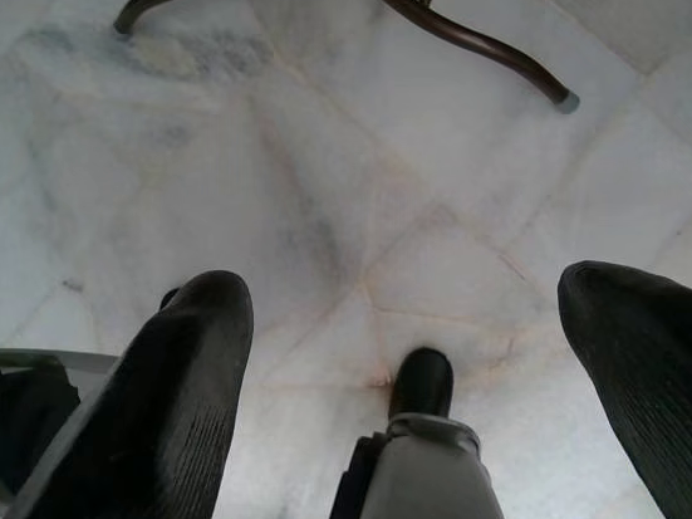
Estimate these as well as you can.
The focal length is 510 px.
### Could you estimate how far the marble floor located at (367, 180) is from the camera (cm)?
67.4 cm

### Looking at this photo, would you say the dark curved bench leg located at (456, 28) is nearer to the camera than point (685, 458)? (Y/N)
N

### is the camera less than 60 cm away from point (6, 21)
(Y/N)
N

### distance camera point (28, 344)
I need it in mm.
723 mm

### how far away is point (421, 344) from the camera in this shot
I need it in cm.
64.3 cm

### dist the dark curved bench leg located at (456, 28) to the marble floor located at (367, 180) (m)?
0.216 m

